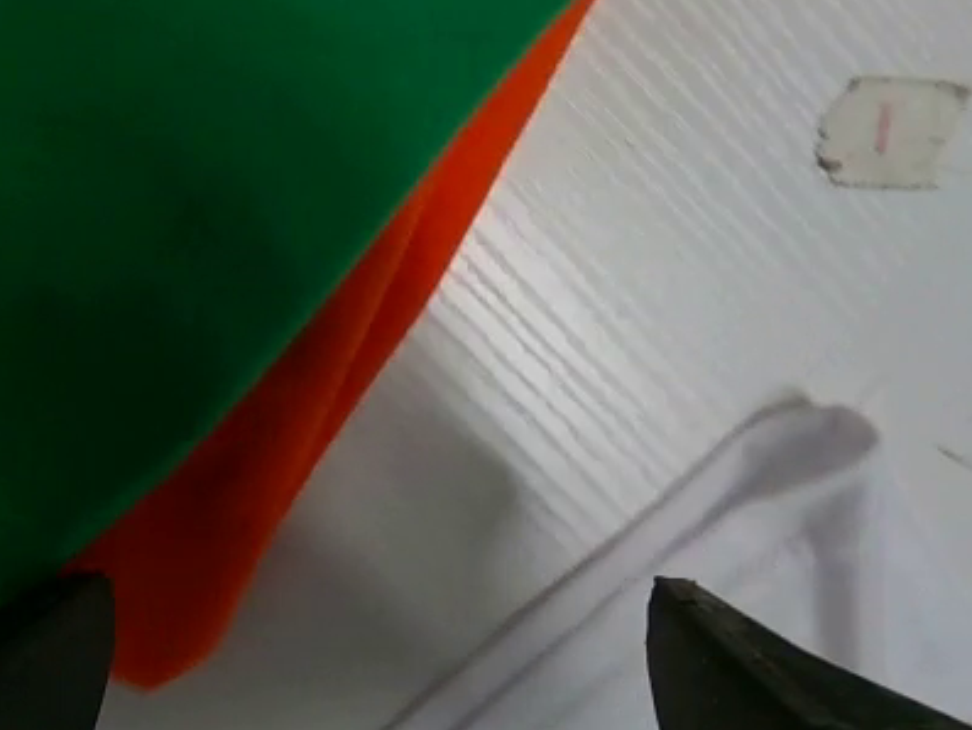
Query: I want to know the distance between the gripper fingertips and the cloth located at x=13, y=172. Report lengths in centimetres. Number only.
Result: 7.7
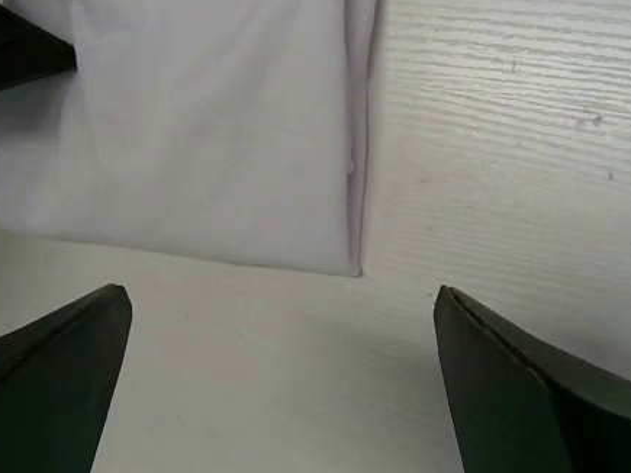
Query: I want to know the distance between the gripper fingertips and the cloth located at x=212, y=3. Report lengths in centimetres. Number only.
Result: 20.3
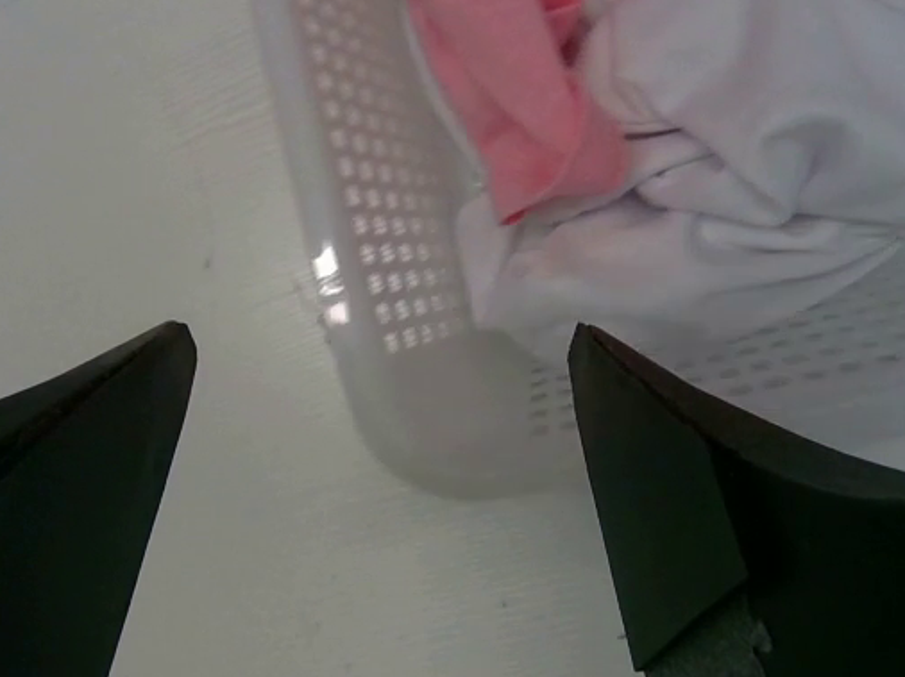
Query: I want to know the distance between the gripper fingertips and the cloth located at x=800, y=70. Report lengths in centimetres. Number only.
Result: 15.5
